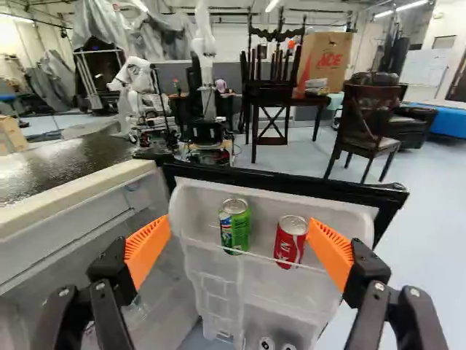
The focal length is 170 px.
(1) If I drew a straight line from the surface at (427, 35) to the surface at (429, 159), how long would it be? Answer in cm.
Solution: 530.3 cm
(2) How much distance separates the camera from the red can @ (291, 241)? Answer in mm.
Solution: 301 mm
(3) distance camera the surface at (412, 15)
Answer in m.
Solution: 4.876 m
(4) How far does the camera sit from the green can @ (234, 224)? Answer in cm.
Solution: 32.7 cm
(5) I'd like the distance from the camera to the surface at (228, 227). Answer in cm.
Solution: 33.1 cm
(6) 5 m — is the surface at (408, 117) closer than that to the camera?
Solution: yes
